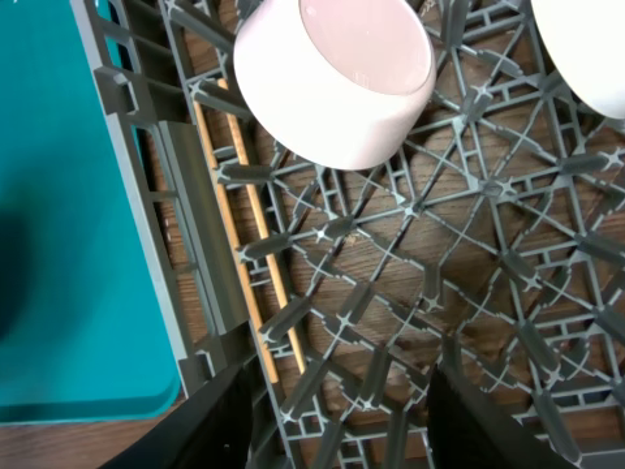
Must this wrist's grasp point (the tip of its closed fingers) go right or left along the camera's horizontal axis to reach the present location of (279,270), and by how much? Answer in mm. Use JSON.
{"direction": "left", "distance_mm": 31}

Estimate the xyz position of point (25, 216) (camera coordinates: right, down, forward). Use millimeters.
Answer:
(-275, -17, 421)

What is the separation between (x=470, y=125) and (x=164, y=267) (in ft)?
0.744

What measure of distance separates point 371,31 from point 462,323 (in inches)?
8.42

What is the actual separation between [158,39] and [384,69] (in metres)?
0.206

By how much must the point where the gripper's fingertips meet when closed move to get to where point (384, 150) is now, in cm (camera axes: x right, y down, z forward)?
(3.7, -8.3, 15.0)

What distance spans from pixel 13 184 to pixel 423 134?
1.270ft

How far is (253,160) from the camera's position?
33.7 centimetres

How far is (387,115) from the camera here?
217 mm

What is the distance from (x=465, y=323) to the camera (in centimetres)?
31.2

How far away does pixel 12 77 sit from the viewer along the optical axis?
408 millimetres

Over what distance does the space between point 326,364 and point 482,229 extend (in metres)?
0.160

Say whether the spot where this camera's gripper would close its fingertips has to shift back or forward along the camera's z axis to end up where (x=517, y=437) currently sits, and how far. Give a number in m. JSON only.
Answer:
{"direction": "back", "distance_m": 0.035}

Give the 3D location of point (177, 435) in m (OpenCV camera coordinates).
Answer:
(-0.020, 0.029, 0.063)

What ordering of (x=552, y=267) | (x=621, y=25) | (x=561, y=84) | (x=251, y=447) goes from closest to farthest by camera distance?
(x=621, y=25)
(x=561, y=84)
(x=552, y=267)
(x=251, y=447)

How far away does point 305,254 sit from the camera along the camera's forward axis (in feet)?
1.087

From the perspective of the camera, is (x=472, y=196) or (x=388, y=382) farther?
(x=388, y=382)

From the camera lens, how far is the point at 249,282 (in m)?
0.341

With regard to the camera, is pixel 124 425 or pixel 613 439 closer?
pixel 613 439

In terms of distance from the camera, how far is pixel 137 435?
1.369 feet

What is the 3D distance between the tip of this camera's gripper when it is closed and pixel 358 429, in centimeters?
27.8

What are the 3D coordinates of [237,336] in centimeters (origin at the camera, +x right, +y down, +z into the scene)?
(-5.8, 8.0, 33.6)

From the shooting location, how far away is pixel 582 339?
0.285 metres

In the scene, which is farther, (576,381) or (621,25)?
(576,381)

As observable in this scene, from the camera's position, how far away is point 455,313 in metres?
0.316

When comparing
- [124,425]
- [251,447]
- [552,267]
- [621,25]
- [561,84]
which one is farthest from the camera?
[124,425]

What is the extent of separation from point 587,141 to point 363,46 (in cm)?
17.4
